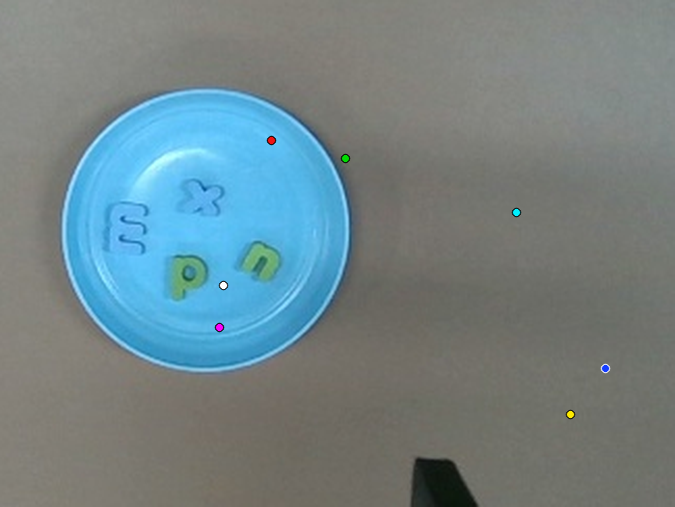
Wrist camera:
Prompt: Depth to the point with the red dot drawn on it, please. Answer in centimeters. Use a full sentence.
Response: The point with the red dot drawn on it appears at a camera distance of 56.6 cm.

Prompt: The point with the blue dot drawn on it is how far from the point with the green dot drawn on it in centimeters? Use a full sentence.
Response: The distance of the point with the green dot drawn on it from the point with the blue dot drawn on it is about 26.0 cm.

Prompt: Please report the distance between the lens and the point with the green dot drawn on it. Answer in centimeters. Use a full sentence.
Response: Along the camera's viewing axis, the point with the green dot drawn on it is 58.7 cm out.

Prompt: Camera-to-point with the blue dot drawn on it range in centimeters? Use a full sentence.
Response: Along the camera's viewing axis, the point with the blue dot drawn on it is 65.6 cm out.

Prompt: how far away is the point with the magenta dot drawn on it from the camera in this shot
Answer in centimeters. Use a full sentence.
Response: From where the picture was taken, the point with the magenta dot drawn on it is about 58.7 cm away.

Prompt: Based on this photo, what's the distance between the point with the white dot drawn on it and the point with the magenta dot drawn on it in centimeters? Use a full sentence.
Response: The actual distance between the point with the white dot drawn on it and the point with the magenta dot drawn on it is close to 3.1 cm.

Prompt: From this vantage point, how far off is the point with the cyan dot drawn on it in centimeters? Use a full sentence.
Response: From the viewpoint of this photo, the point with the cyan dot drawn on it is 61.7 cm away.

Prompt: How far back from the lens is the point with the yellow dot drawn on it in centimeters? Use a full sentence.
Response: The z-distance from the camera to the point with the yellow dot drawn on it is 65.8 cm.

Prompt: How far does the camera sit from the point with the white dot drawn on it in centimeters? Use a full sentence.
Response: The picture puts the point with the white dot drawn on it at a depth of 58.5 cm.

